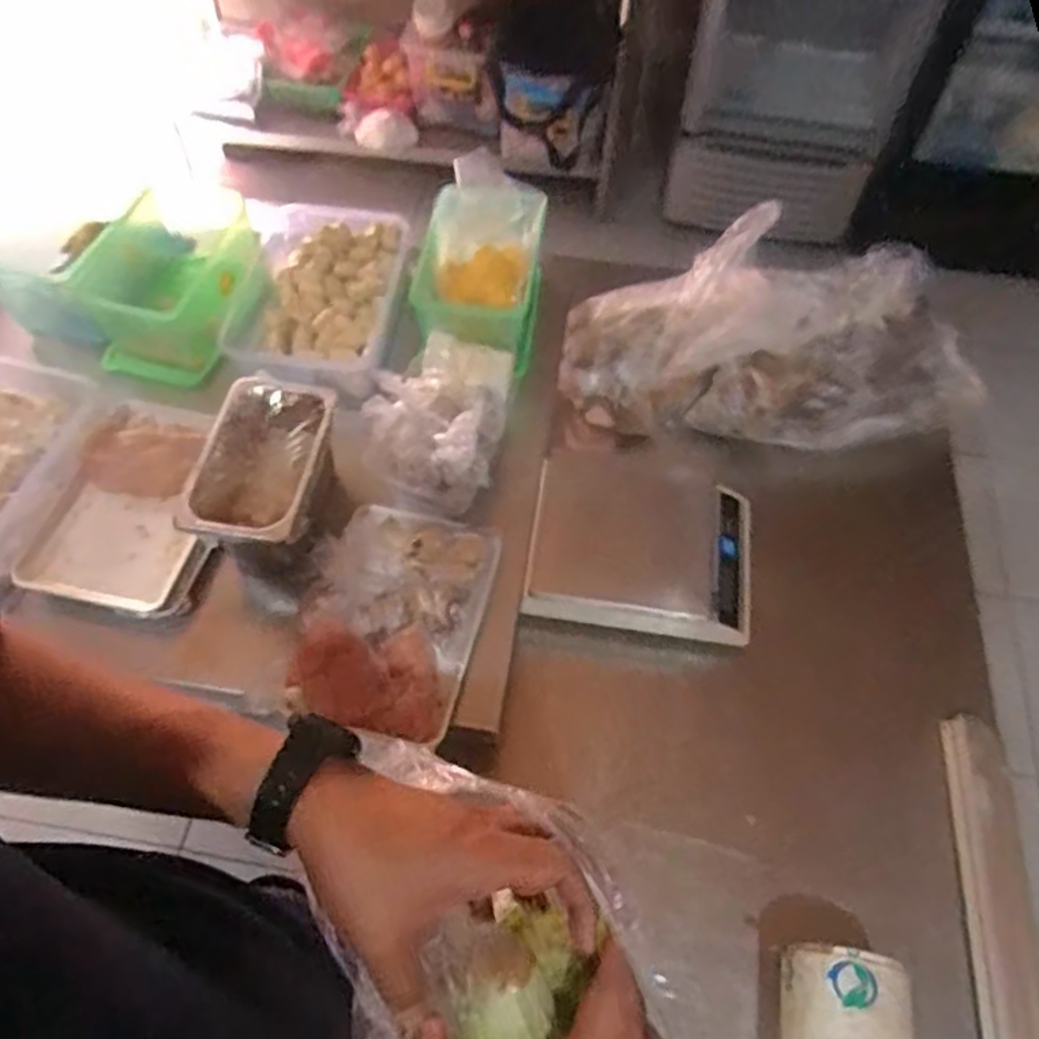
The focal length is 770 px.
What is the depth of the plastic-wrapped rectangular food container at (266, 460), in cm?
72.5
